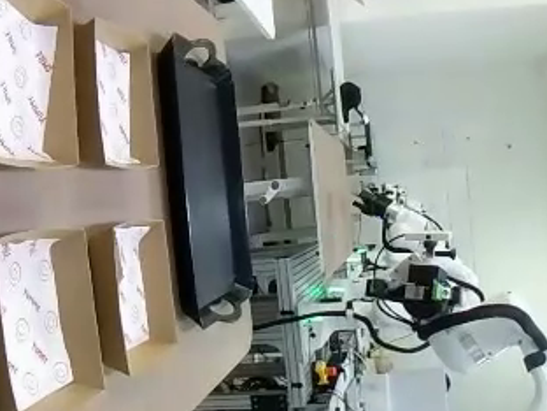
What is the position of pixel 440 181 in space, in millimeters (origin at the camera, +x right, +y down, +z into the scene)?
(1279, -192, 4756)

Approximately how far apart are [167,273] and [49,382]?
0.279 metres

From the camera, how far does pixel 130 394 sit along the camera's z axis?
2.064ft

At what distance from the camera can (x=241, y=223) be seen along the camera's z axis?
40.83 inches

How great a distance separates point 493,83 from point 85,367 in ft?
15.218

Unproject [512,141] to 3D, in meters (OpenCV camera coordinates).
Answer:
(1.831, -0.515, 4.639)

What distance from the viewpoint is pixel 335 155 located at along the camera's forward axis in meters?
2.749

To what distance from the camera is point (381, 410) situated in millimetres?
2490

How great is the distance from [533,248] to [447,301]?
407.9 cm

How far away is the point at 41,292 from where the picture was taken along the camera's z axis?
50.2cm

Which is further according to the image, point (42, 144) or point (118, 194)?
point (118, 194)

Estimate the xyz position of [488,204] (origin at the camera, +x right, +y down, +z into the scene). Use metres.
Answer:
(1.650, -0.022, 4.704)

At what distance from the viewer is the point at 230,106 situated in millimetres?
1051

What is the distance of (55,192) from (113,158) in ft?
0.371

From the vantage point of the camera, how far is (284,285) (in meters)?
2.423

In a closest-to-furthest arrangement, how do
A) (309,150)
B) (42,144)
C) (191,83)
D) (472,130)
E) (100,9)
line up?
(42,144), (100,9), (191,83), (309,150), (472,130)

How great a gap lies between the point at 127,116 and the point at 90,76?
0.129 meters

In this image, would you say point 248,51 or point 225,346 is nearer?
point 225,346

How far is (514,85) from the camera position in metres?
4.610

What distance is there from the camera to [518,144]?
4636 mm

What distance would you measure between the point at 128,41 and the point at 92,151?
0.561 feet

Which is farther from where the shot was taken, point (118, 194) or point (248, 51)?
point (248, 51)

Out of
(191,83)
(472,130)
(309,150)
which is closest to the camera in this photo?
(191,83)
